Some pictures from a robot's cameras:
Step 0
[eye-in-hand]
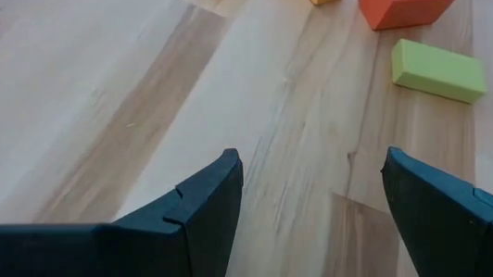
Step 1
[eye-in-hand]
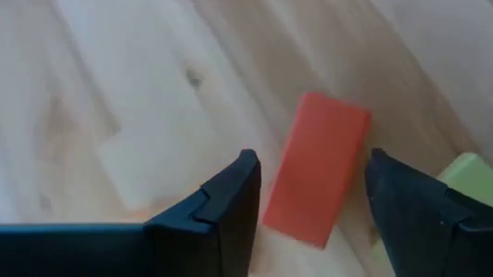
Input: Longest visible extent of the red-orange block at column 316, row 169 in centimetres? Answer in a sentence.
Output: The actual length of the red-orange block at column 316, row 169 is close to 6.0 cm.
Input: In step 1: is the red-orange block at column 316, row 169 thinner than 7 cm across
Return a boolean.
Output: true
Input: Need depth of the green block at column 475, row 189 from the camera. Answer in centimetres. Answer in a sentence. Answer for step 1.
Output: The picture puts the green block at column 475, row 189 at a depth of 12.5 cm.
